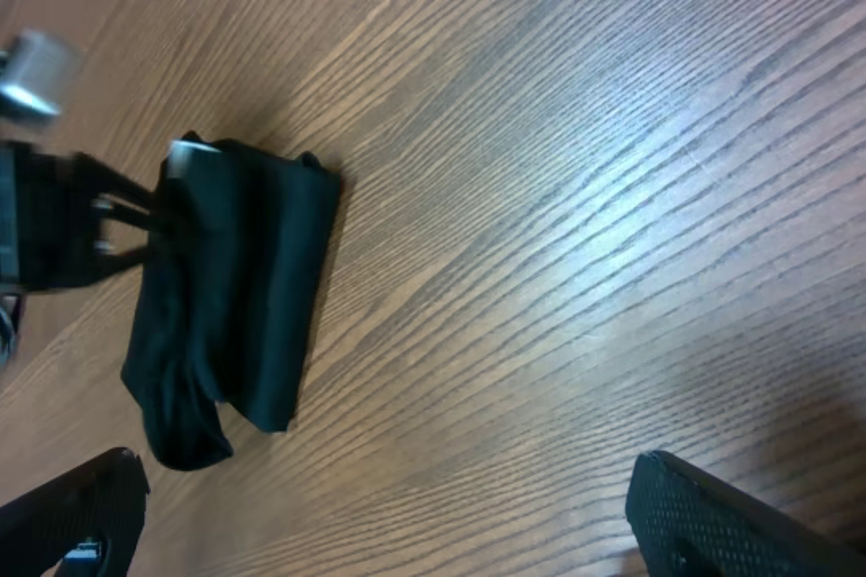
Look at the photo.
### How far past the fingertips, in the pointing direction, is the clothes @ (239, 289)? I need it in inches. Answer in JSON.
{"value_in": 10.7}

### Is the clothes @ (239, 289) leftward or rightward of the gripper? Answer in JSON.
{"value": "left"}

